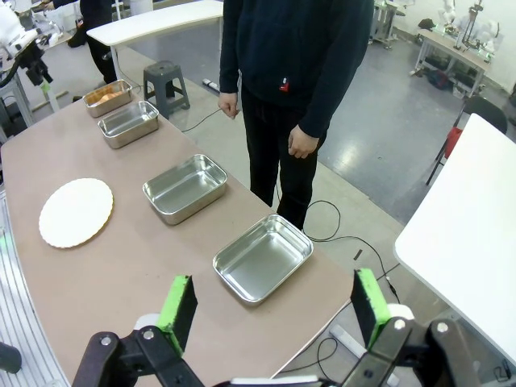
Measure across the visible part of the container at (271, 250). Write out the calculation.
True span ≈ 18.5 cm
Edge pixels: (229, 287), (294, 226)
Span in pixels = sqrt((294 - 229)^2 + (287 - 226)^2) = 89 px
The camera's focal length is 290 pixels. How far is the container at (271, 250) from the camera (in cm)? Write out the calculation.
Depth = focal length * true span / span in pixels = 290 * 18.5 / 89 = 60.3 cm
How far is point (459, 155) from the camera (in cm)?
92.3
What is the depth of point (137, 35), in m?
1.423
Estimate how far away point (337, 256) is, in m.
1.594
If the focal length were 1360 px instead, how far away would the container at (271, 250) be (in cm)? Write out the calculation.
Depth = focal length * true span / span in pixels = 1360 * 18.5 / 89 = 282.7 cm
